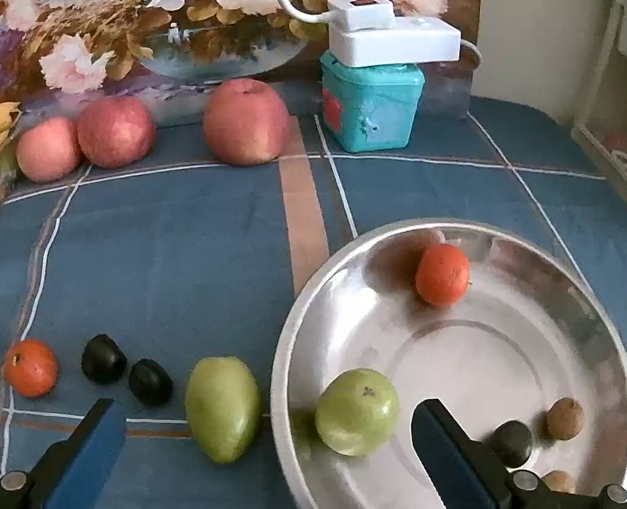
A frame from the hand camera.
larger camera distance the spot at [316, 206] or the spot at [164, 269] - The spot at [316, 206]
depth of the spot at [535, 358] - 8.3 inches
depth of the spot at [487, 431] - 7.1 inches
